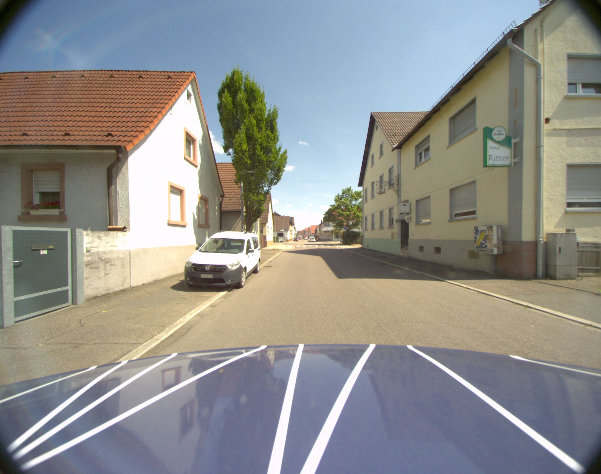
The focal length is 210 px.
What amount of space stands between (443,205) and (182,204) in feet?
40.6

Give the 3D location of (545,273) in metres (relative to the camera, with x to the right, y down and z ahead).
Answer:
(7.73, 1.08, 6.70)

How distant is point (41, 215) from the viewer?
587 cm

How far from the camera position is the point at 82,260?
4818 mm

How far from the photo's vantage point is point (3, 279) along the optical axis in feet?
11.5

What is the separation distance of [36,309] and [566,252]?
1334 centimetres

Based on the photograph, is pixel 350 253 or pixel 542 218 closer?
pixel 542 218

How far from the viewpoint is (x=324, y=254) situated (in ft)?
62.9

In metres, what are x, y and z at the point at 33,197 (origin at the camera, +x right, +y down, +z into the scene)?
(-7.78, -1.22, 6.13)

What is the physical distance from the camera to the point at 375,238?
21726 mm

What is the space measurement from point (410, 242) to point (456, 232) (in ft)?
14.3

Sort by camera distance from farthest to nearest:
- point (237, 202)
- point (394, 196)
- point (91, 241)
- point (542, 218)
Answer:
point (237, 202) → point (394, 196) → point (542, 218) → point (91, 241)

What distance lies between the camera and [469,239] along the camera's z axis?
9080 millimetres

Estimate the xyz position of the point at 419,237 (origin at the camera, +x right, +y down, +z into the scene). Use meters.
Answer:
(7.34, -0.13, 13.17)

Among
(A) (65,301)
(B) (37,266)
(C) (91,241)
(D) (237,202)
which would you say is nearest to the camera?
(B) (37,266)

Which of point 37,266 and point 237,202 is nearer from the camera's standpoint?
point 37,266

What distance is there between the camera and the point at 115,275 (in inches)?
222

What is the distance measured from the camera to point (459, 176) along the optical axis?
9.59 meters

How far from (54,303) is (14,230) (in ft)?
12.5

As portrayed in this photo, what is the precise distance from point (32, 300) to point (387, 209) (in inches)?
766

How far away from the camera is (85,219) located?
597 centimetres

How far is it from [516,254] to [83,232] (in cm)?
1337
